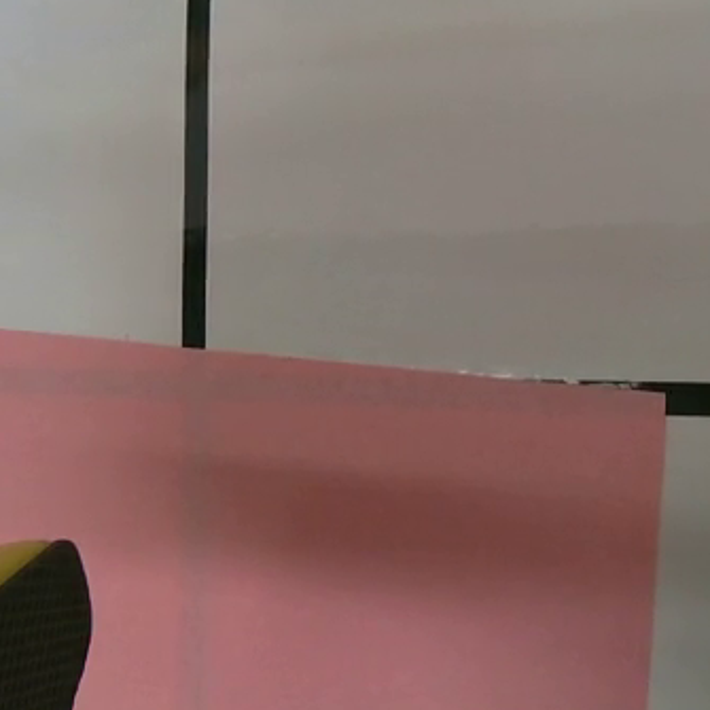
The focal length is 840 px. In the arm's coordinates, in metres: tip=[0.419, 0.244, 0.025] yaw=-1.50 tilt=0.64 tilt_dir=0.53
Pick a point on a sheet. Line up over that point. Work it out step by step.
Sheet: pixel (386, 518)
Spot straight below the gripper: (480, 552)
Offset right in the picture ≈ -0.013 m
Offset up in the picture ≈ 0.004 m
Picture right, in the arm's axes = (cos(yaw), sin(yaw)) = (cos(-1.50), sin(-1.50)) = (0.071, -0.997)
Picture up, in the arm's axes = (-sin(yaw), cos(yaw)) = (0.997, 0.071)
Move = offset right · picture right + offset up · picture up = -0.013 · (0.071, -0.997) + 0.004 · (0.997, 0.071) = (0.003, 0.013) m
Target = tip + move = (0.419, 0.244) + (0.003, 0.013) = (0.422, 0.257) m
Distance to move = √(0.003² + 0.013²) = 0.013 m
Already lined up (within 0.02 m)? 0.013 < 0.02, so yes
